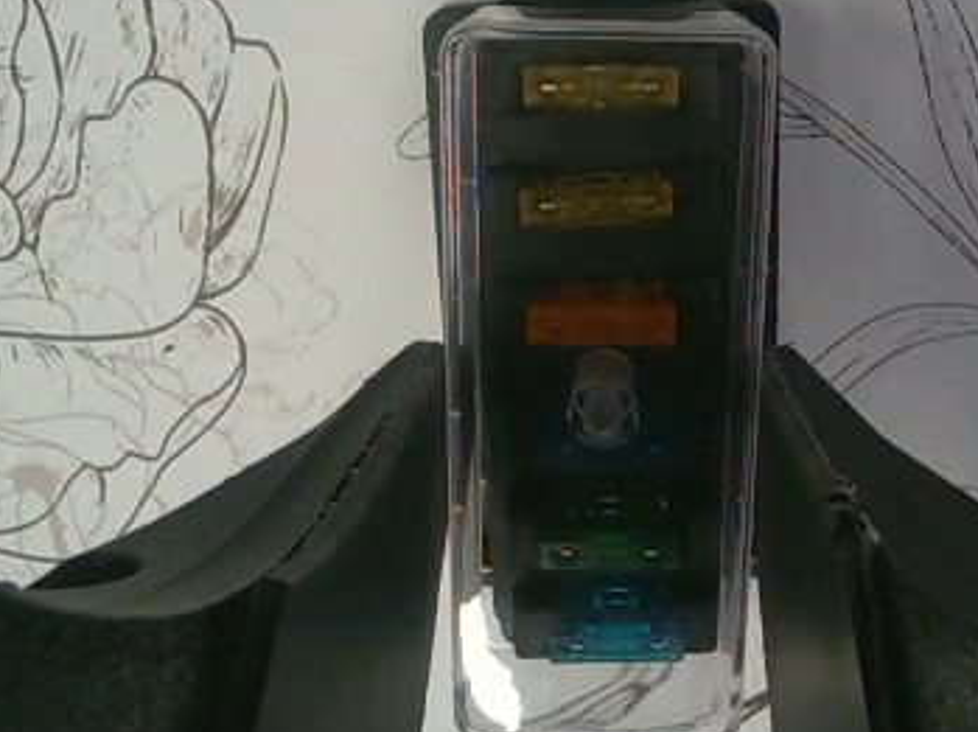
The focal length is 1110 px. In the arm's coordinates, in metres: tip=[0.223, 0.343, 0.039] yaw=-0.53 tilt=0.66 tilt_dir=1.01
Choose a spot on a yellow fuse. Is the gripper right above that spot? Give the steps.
Yellow fuse: at (553, 85)
Spot straight below the gripper: (572, 372)
Gap right in the picture ≈ -0.002 m
Gap up in the picture ≈ 0.038 m
Picture right, in the arm's axes = (cos(yaw), sin(yaw)) = (cos(-0.53), sin(-0.53)) = (0.863, -0.506)
Picture up, in the arm's axes = (-sin(yaw), cos(yaw)) = (0.506, 0.863)
Move = gap right × picture right + gap up × picture up = -0.002 × (0.863, -0.506) + 0.038 × (0.506, 0.863) = (0.018, 0.034) m
Target = tip + move = (0.223, 0.343) + (0.018, 0.034) = (0.241, 0.377) m
Length of the move = √(0.018² + 0.034²) = 0.038 m
Lined up (within 0.02 m)? 0.038 ≥ 0.02, so no
